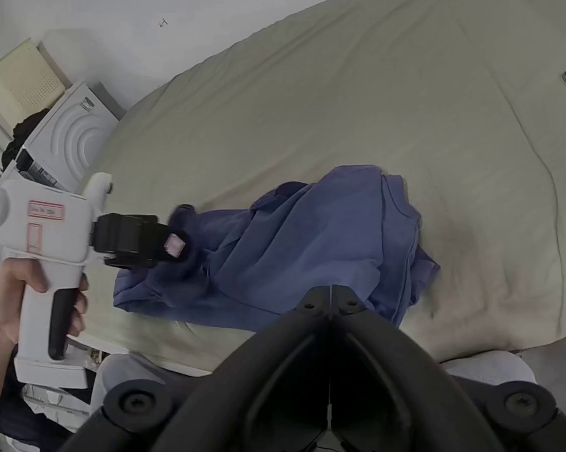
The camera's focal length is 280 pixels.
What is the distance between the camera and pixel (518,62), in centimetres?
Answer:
25.6
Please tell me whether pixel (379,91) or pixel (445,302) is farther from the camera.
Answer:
pixel (379,91)
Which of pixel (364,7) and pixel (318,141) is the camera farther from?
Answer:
pixel (364,7)
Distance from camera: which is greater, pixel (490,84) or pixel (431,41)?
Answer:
pixel (431,41)
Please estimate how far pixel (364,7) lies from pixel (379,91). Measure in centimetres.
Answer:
45.0
